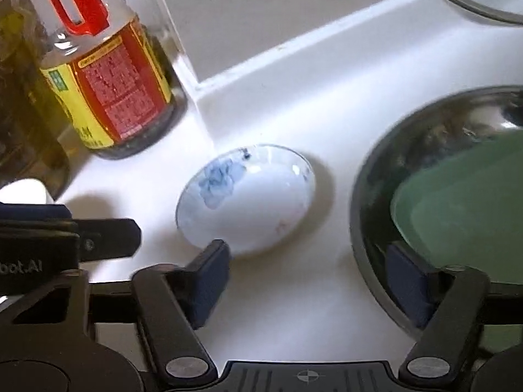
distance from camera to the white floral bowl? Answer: ~30.5 cm
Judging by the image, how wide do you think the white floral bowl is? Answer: ~10.2 cm
